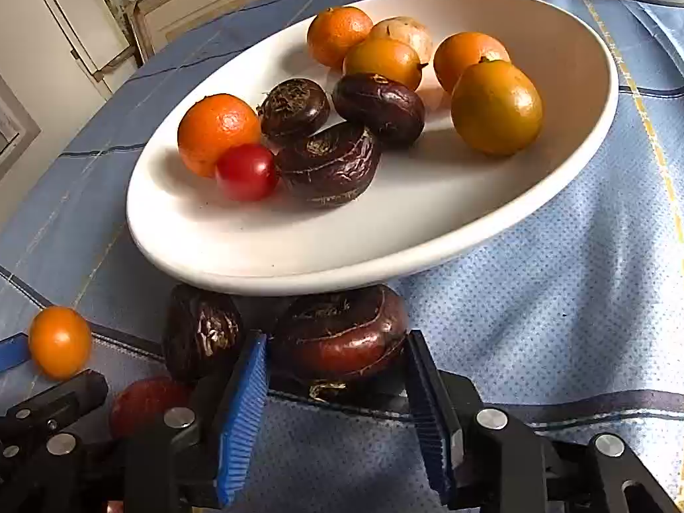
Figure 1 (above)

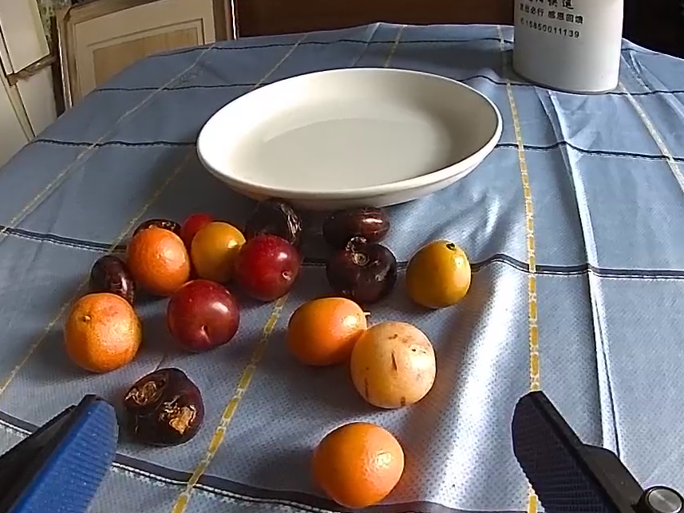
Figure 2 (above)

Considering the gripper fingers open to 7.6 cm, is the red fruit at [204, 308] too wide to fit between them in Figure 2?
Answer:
No
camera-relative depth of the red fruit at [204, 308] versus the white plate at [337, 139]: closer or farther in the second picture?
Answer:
Closer
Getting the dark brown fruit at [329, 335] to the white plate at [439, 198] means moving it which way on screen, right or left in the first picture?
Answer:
Right
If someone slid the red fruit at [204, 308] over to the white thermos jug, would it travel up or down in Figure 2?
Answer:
Up
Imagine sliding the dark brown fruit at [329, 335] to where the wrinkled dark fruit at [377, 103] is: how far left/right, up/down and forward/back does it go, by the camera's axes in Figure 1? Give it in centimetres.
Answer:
Right by 1.8 cm / up by 8.1 cm / forward by 4.7 cm
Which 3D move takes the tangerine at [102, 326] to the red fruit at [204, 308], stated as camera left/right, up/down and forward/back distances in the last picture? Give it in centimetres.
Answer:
Right by 5.8 cm / up by 1.1 cm / forward by 0.8 cm
